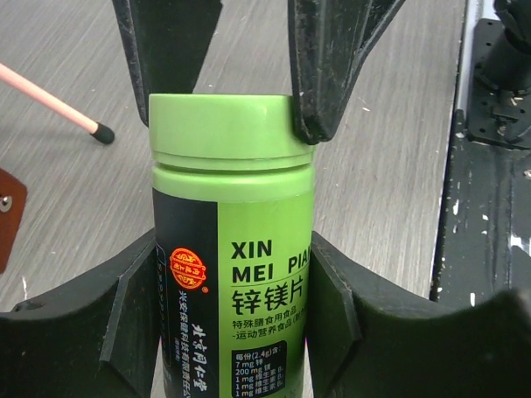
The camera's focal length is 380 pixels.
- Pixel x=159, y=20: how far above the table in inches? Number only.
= 11.2
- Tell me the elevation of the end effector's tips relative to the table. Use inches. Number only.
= 8.8
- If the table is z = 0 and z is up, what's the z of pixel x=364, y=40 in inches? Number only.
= 11.4
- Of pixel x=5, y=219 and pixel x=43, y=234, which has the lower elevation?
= pixel x=43, y=234
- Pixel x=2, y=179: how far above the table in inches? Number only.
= 1.6
